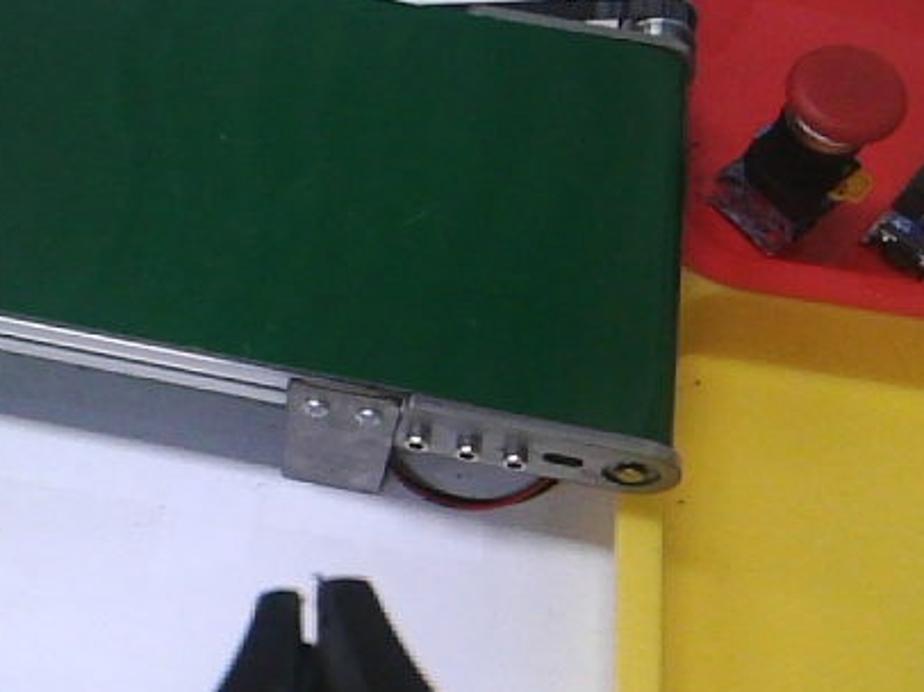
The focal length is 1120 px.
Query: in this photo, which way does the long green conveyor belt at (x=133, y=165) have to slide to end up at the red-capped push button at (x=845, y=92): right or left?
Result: right
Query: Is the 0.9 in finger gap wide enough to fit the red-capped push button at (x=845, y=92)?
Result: no
